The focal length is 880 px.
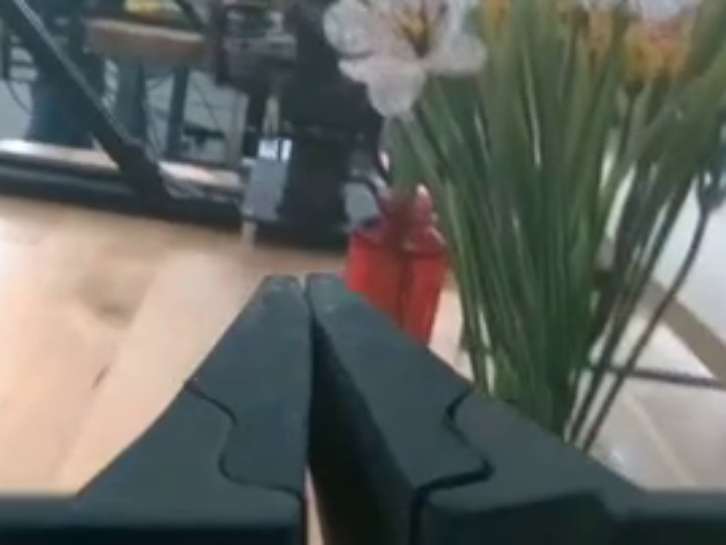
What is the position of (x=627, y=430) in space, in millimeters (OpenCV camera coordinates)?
(152, 91, 560)

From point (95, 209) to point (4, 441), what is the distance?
0.363 metres

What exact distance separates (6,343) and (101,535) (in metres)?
0.509

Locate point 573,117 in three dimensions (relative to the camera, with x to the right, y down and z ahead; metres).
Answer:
(0.050, -0.039, 0.223)

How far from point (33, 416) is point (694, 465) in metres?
0.367

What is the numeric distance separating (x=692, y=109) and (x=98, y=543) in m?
0.222

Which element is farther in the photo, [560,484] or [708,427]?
[708,427]

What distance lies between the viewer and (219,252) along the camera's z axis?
27.66 inches

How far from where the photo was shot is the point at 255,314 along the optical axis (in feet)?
0.314

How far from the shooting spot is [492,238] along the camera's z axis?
0.239 meters

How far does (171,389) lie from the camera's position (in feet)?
1.614

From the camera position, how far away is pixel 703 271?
376 millimetres

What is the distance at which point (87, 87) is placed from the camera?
712 mm

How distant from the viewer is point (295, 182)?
75.9 centimetres

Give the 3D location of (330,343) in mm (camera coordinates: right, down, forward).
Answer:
(-4, 7, 89)

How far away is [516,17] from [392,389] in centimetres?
15.1

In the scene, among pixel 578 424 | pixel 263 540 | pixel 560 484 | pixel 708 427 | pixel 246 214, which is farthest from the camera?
pixel 246 214

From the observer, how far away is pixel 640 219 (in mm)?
241

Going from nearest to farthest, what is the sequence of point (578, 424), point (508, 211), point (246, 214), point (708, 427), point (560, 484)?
point (560, 484) < point (508, 211) < point (578, 424) < point (708, 427) < point (246, 214)

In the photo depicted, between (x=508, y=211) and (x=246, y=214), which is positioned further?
(x=246, y=214)

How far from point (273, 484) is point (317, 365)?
0.087 feet

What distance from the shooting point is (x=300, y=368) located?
8.3 cm
